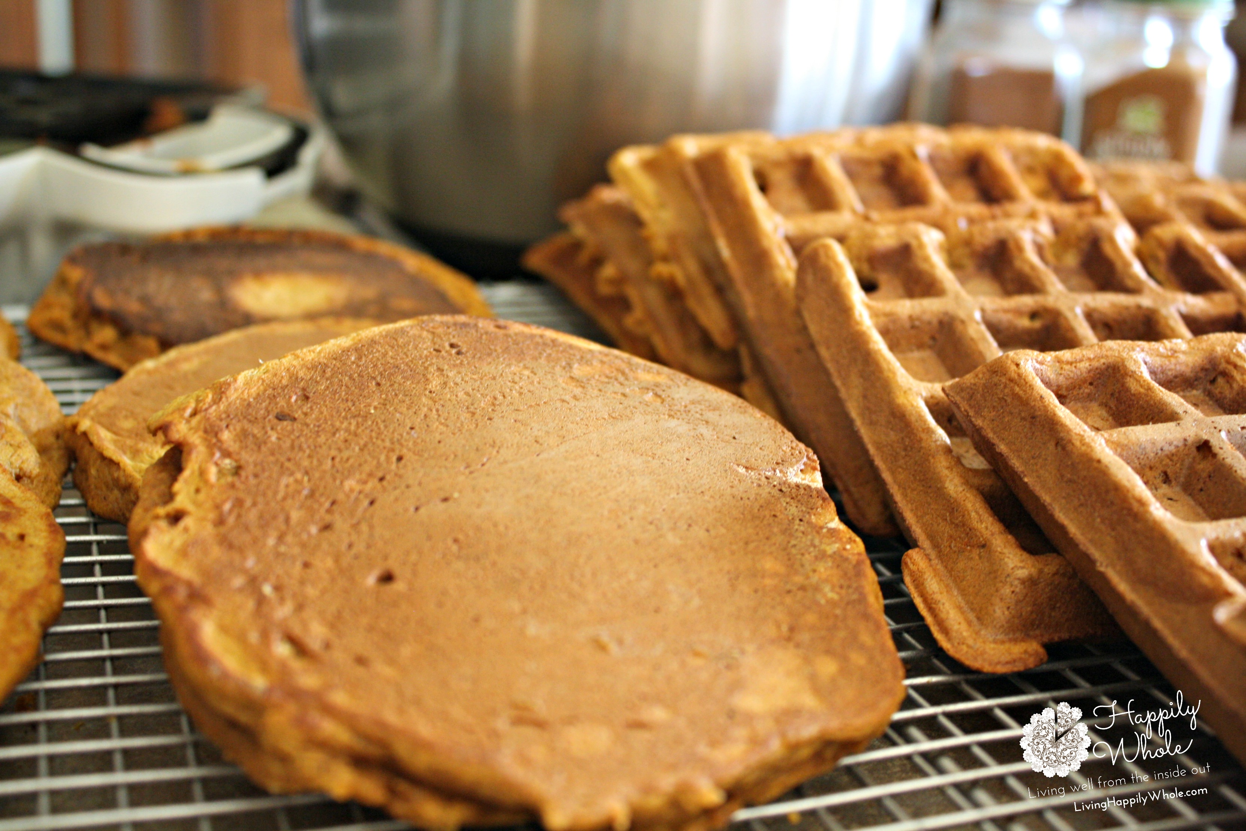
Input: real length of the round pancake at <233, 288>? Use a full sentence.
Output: The estimated length of the round pancake at <233, 288> is 10.4 cm.
